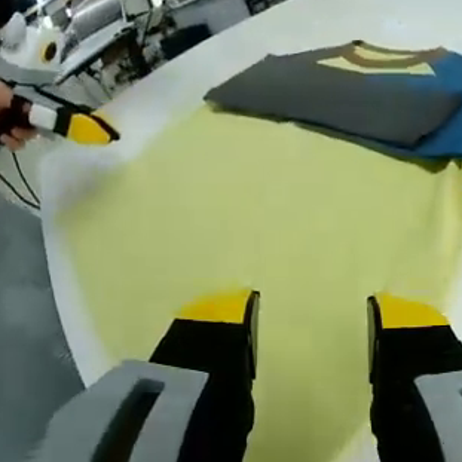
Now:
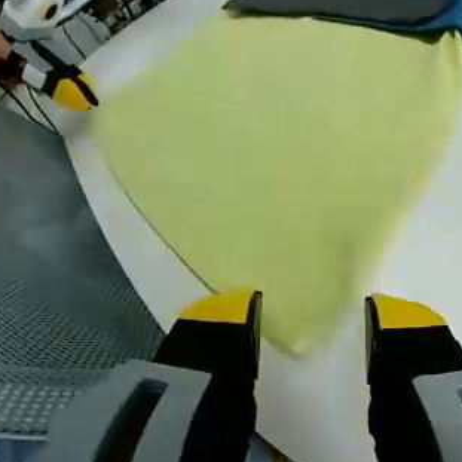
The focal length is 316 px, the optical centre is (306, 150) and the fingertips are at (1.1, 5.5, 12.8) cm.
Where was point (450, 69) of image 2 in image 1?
[454, 219]
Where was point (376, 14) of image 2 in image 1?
[369, 127]
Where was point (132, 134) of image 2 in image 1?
[110, 252]
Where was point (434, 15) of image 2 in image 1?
[437, 129]
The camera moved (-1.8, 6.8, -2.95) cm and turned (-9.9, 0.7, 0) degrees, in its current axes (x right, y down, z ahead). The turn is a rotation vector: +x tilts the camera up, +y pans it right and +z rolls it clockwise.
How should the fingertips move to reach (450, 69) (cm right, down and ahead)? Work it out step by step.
In image 1: (454, 219)
Lens distortion: too large to triangulate
Depth ~ 20.1 cm
Right of the camera ~ 10.2 cm
Down from the camera ~ -5.8 cm
From the fingertips = (right, down, depth) - fingertips = (10.2, -5.8, 20.1) - (1.1, 5.5, 12.8) = (9.1, -11.3, 7.3) cm
Between the fingers? no
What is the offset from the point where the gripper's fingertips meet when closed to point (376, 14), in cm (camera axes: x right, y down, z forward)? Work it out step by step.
In image 1: (369, 127)
Lens distortion: too large to triangulate
Depth ~ 28.1 cm
Right of the camera ~ 6.8 cm
Down from the camera ~ -13.3 cm
From the fingertips = (right, down, depth) - fingertips = (6.8, -13.3, 28.1) - (1.1, 5.5, 12.8) = (5.7, -18.8, 15.3) cm
Between the fingers? no
